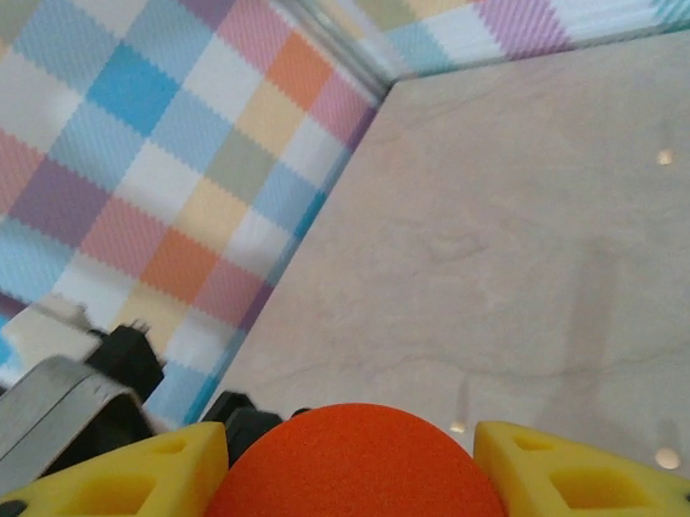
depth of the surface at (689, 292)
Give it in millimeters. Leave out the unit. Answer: 318
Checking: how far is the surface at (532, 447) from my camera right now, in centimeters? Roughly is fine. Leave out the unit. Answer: 8
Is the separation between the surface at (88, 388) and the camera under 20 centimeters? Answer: Yes.
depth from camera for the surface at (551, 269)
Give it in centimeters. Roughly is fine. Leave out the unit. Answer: 40
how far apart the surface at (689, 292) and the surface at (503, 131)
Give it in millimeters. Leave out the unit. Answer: 269
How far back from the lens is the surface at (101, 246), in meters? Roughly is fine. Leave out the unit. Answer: 0.64
